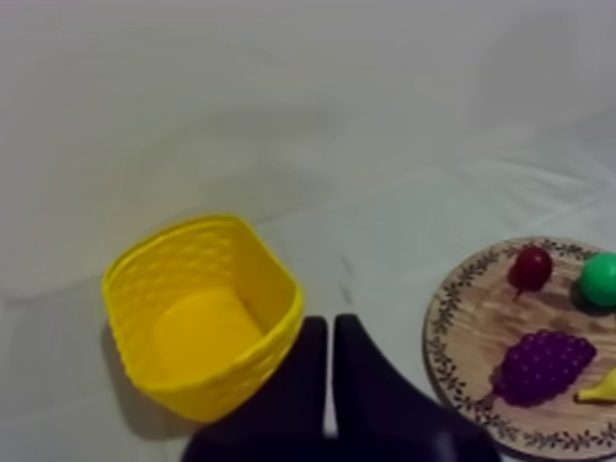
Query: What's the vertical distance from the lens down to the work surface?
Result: around 45.2 cm
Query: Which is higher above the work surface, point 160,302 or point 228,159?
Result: point 228,159
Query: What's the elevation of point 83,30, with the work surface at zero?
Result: around 36.1 cm
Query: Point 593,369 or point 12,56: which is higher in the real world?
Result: point 12,56
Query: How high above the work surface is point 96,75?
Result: around 29.6 cm
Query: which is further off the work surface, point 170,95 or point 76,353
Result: point 170,95
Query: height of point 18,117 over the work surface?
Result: around 28.2 cm
